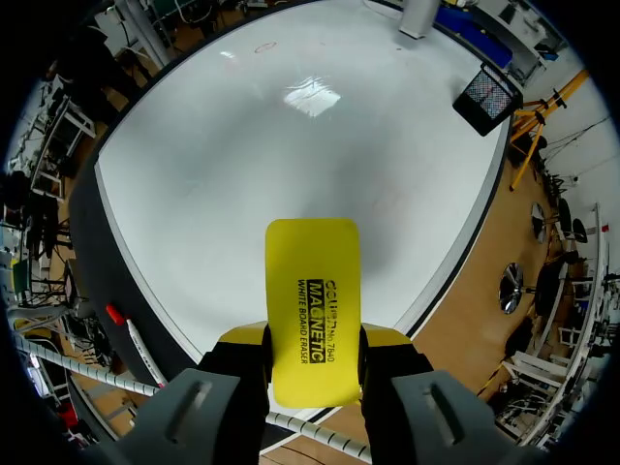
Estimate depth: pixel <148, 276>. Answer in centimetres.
approx. 18.5 centimetres
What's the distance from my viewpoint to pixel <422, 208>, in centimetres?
approx. 19.4 centimetres
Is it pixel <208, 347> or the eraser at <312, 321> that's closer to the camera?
the eraser at <312, 321>
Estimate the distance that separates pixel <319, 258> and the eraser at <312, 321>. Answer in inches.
approx. 1.2 inches
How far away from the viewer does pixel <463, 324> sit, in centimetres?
approx. 19.2 centimetres
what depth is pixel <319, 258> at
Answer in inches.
approx. 3.8 inches
